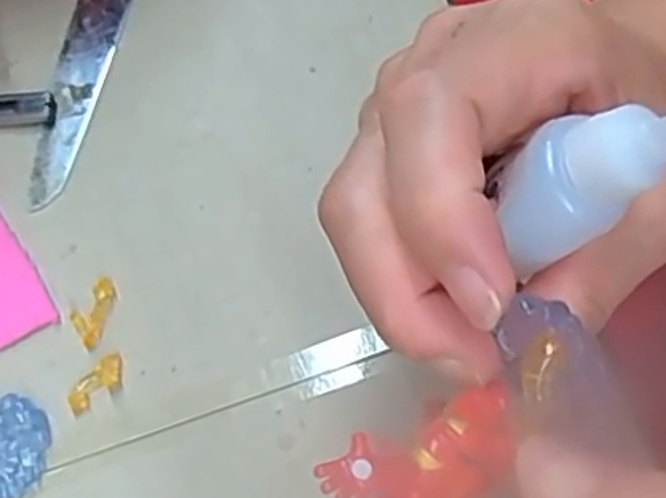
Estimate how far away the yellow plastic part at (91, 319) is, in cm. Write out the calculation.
Opposite edges: (110, 277), (83, 345)
True size ≈ 2.6 cm
Apparent size = √((110 − 83)² + (345 − 277)²) = 73 px
Focal length ≈ 900 px
Distance from the camera = focal length × true size / apparent size = 900 × 2.6 / 73 = 32.1 cm
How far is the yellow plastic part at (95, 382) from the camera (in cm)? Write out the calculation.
Opposite edges: (67, 402), (123, 365)
True size ≈ 2.3 cm
Apparent size = √((123 − 67)² + (402 − 365)²) = 67 px
Distance from the camera = focal length × true size / apparent size = 900 × 2.3 / 67 = 30.9 cm
